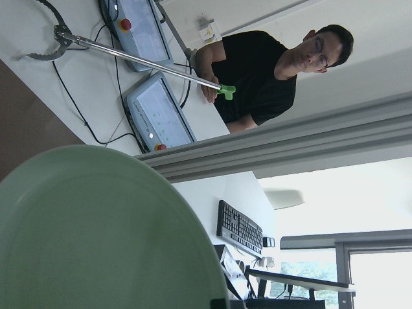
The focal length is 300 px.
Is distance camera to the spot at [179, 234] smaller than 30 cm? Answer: yes
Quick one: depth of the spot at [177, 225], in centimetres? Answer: 18.7 cm
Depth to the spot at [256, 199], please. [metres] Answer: 1.629 m
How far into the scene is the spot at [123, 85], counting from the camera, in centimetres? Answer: 81.2 cm
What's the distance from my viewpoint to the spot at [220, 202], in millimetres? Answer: 1181 mm
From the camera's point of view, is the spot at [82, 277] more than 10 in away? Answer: no
